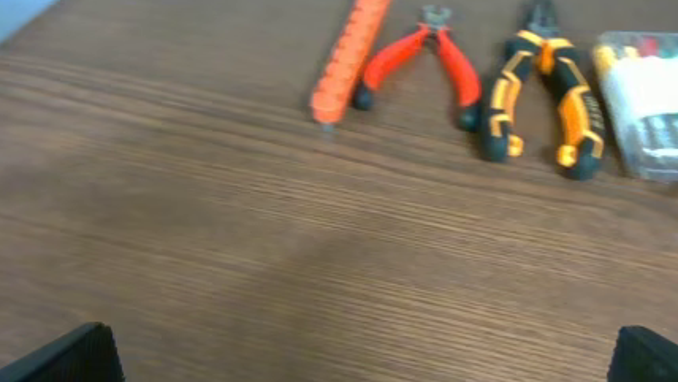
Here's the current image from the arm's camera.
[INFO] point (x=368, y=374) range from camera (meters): 0.209
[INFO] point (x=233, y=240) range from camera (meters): 0.246
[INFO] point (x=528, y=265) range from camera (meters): 0.237
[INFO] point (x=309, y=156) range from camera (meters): 0.275
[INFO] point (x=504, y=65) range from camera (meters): 0.292
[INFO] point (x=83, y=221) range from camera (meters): 0.252
